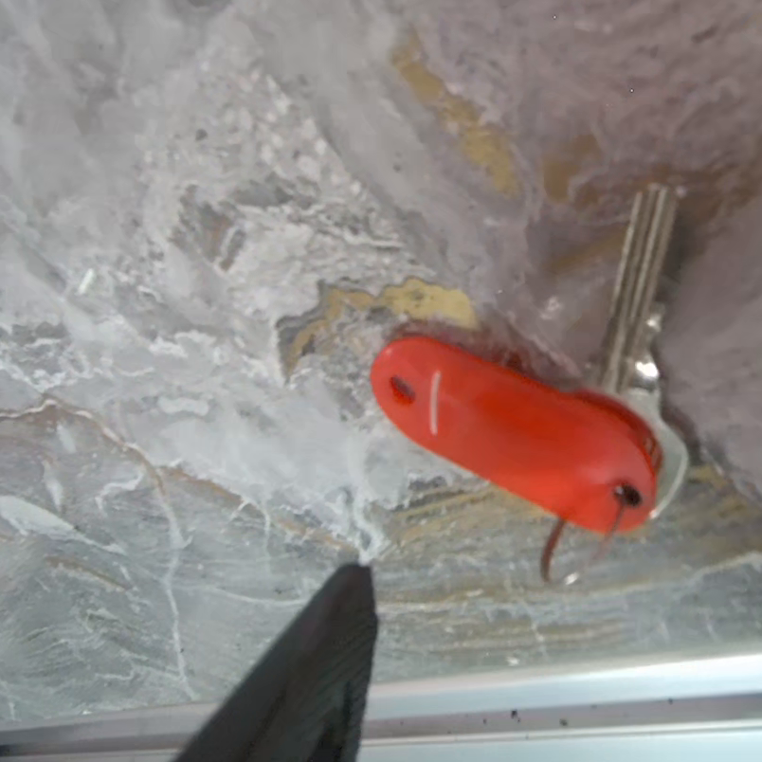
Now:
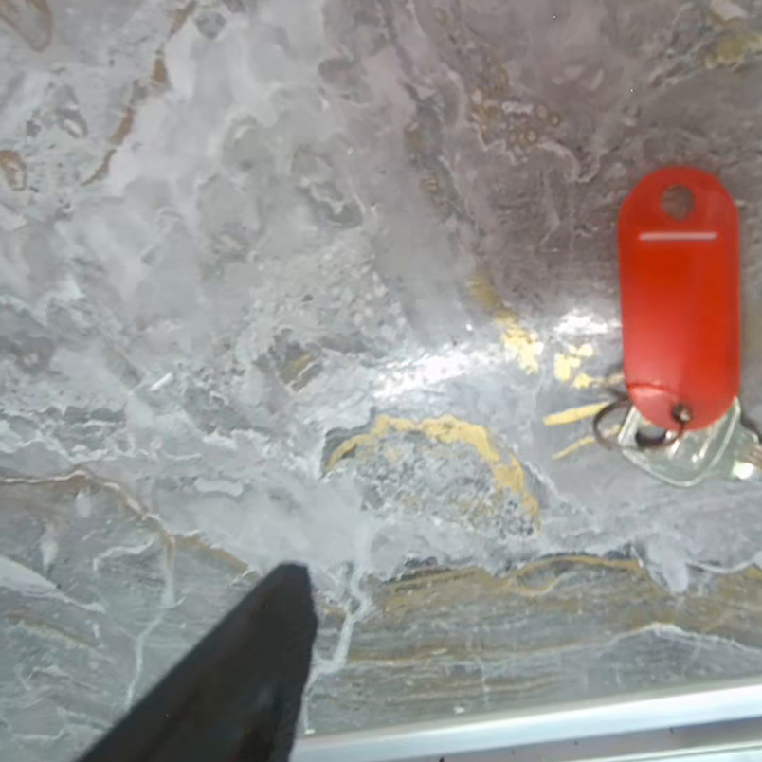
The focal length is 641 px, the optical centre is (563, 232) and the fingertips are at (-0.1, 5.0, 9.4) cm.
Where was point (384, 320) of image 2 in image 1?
[299, 150]
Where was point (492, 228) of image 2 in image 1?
out of view
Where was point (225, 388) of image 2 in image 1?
[150, 279]
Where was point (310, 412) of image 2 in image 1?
[249, 299]
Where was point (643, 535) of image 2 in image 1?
[716, 428]
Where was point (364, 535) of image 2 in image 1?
[353, 452]
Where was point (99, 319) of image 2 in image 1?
[1, 211]
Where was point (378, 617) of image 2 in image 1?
[395, 553]
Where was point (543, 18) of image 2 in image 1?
out of view
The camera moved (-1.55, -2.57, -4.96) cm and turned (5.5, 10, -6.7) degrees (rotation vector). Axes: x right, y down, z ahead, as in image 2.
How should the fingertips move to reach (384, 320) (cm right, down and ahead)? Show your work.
Same point in image 1: (299, 150)
Lens distortion: small
Corrected for the turn = (299, 150) rotated by (-5.5, -10, 6.7) degrees = (170, 168)
Parallax in x = 170 - 384 = -214 px
Pixels from centre = 170 - 563 = -393 px
Depth = (focal length · move right - pixels from centre · move ahead) / parallax = (641 · (-1.55) - (-393) · (-4.96)) / (-214) = (-993.55 - 1949.28) / (-214) = -2942.83 / (-214) = 13.8 cm
Right of the camera = (x - centre x) · depth / focal length = (384 - 563) · 13.8 / 641 = -3.9 cm
Down from the camera = (y - centre y) · depth / focal length = (320 - 232) · 13.8 / 641 = 1.9 cm
From the fingertips = (right, down, depth) - fingertips = (-3.9, 1.9, 13.8) - (-0.1, 5.0, 9.4) = (-3.8, -3.1, 4.4) cm
Between the fingers? no
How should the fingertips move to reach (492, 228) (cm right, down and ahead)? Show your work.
Same point in image 1: out of view, so can't triangulate
Estimated depth ≈ 12.6 cm
Right of the camera = (x - centre x) · depth / focal length = (492 - 563) · 12.6 / 641 = -1.4 cm
Down from the camera = (y - centre y) · depth / focal length = (228 - 232) · 12.6 / 641 = -0.1 cm
From the fingertips = (right, down, depth) - fingertips = (-1.4, -0.1, 12.6) - (-0.1, 5.0, 9.4) = (-1.3, -5.1, 3.2) cm
Between the fingers? no
